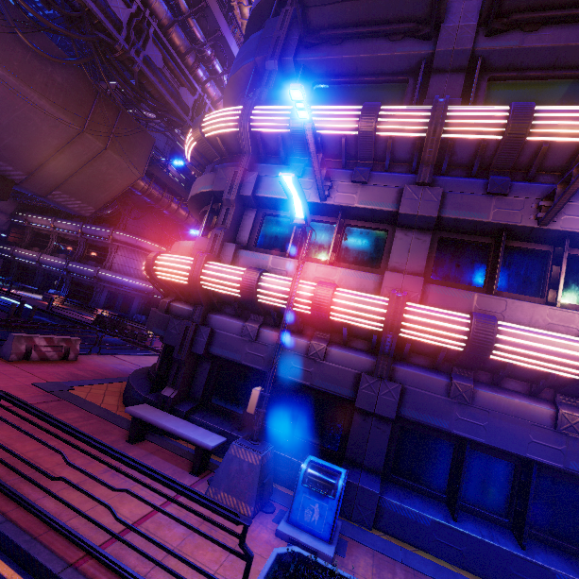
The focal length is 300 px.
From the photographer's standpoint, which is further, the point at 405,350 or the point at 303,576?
the point at 405,350

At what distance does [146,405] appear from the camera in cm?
767

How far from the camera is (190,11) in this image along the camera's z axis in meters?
15.3

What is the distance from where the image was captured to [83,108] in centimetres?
1596

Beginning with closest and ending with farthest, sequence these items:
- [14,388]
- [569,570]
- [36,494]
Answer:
[36,494]
[569,570]
[14,388]

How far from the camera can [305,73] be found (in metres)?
9.76

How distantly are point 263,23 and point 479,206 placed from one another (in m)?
11.0

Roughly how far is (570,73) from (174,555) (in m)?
12.7

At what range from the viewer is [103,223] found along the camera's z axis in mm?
35462

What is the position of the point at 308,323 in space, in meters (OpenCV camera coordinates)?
(0.48, 0.86, 7.66)

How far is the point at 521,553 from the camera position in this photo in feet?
18.3

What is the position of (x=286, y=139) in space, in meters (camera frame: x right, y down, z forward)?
(-0.08, -4.24, 8.52)

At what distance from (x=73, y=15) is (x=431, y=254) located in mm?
16946

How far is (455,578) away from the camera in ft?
17.8

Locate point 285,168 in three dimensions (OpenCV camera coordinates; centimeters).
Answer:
(-11, -351, 876)

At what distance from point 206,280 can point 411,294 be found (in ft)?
16.5

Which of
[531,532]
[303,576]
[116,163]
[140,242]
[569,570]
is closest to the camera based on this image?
[303,576]

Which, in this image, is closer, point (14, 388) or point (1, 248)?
point (14, 388)

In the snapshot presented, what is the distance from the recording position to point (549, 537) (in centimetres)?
594

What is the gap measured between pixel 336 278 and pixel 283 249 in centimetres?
215

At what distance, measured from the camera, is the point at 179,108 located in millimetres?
18176

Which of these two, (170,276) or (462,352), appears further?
(170,276)

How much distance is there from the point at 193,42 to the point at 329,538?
22.5m
